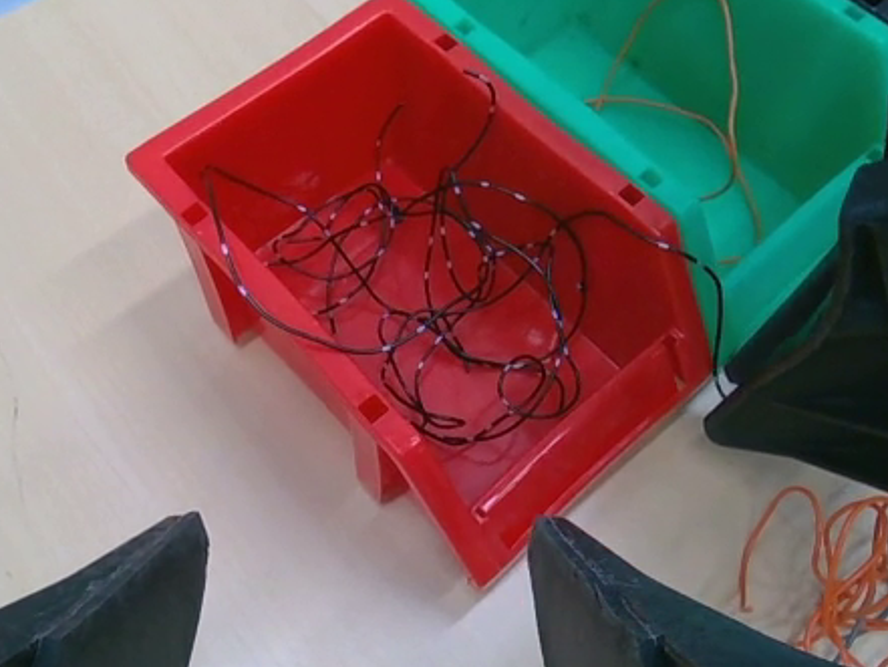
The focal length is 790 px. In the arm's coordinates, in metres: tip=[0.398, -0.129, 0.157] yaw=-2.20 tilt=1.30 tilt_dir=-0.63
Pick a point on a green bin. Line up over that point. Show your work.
Green bin: pixel (548, 15)
Spot straight below the gripper: (389, 650)
Gap right in the picture ≈ 0.073 m
Gap up in the picture ≈ 0.271 m
Picture right, in the arm's axes = (cos(yaw), sin(yaw)) = (cos(-2.20), sin(-2.20)) = (-0.589, -0.808)
Picture up, in the arm's axes = (-sin(yaw), cos(yaw)) = (0.808, -0.589)
Move = gap right × picture right + gap up × picture up = 0.073 × (-0.589, -0.808) + 0.271 × (0.808, -0.589) = (0.176, -0.219) m
Goal = tip + move = (0.398, -0.129) + (0.176, -0.219) = (0.574, -0.348) m
Distance to move = √(0.176² + (-0.219)²) = 0.281 m
Already lined up (within 0.02 m)? 0.281 ≥ 0.02, so no
